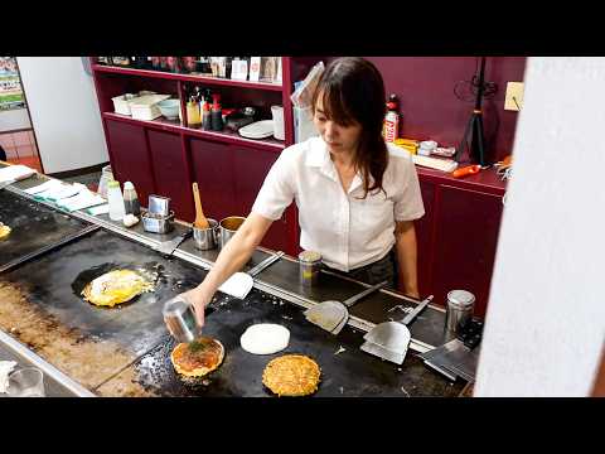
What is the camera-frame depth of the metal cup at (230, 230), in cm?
219.7
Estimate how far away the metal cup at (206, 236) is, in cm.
224.6
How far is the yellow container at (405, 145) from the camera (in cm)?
348.6
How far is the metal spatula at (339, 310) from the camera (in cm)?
176.8
